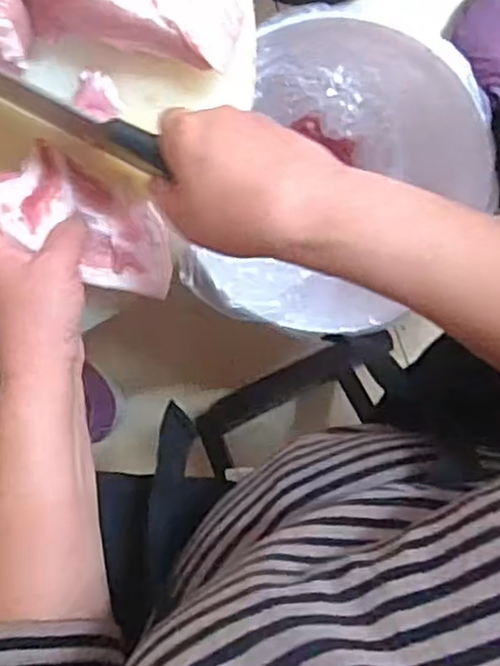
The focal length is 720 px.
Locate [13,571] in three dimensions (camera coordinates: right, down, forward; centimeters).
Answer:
(-12.3, 12.1, 38.6)

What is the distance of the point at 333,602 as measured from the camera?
0.869 ft

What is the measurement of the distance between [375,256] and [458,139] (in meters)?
0.282

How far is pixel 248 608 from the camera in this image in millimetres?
273

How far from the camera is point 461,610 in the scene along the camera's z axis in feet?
0.809

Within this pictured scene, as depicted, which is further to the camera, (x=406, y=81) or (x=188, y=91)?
(x=406, y=81)

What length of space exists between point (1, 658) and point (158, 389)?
425 millimetres

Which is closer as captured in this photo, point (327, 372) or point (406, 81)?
point (406, 81)

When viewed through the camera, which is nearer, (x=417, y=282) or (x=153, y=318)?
(x=417, y=282)

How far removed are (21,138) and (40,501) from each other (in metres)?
0.234

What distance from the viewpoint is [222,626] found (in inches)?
10.81

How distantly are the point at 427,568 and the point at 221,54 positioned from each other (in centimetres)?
30.9

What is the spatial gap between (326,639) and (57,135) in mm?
339

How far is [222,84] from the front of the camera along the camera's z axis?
44.2 centimetres

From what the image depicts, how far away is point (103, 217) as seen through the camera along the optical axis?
43.8cm

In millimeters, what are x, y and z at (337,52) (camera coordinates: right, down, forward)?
(69, -220, 548)

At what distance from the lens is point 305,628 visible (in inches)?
10.18

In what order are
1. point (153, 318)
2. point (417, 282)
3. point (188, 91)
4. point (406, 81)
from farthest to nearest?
point (153, 318) > point (406, 81) > point (188, 91) > point (417, 282)

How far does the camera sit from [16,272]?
0.394 metres

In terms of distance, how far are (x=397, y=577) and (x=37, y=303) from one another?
232 mm

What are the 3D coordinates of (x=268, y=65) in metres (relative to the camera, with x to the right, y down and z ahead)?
(0.015, -0.211, 0.549)

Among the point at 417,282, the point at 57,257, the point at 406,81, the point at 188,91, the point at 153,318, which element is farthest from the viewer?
the point at 153,318

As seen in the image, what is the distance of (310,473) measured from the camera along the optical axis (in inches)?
16.01
